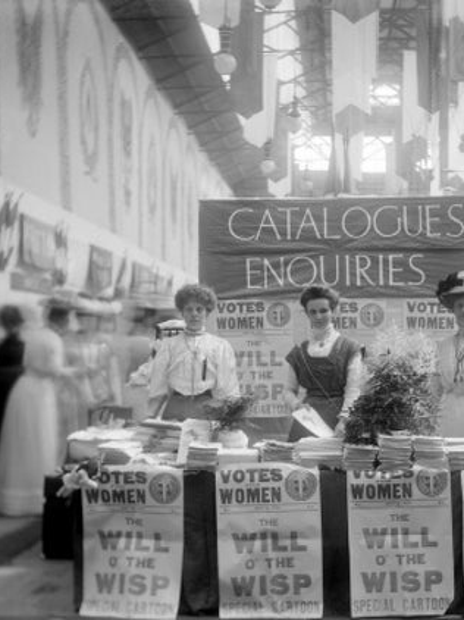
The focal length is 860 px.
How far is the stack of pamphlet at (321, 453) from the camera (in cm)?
390.6
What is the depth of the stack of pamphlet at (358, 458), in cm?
382.2
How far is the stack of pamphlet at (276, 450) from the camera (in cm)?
388.5
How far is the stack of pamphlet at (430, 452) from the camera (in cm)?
381.8
